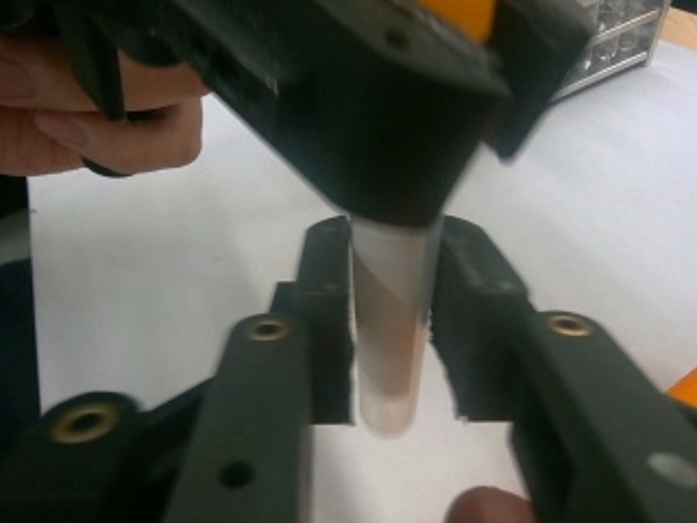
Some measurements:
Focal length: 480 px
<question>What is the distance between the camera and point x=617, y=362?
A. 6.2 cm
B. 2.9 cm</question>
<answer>A</answer>
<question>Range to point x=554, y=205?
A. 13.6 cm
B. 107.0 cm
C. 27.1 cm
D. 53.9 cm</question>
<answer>C</answer>
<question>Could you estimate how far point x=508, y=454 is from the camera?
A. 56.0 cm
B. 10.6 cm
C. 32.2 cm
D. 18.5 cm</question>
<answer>D</answer>
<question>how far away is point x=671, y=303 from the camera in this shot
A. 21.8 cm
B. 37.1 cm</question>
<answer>A</answer>
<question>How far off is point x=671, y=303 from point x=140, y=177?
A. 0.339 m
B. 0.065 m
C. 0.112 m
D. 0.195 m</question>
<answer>A</answer>
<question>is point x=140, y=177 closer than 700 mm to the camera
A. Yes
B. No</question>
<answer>A</answer>
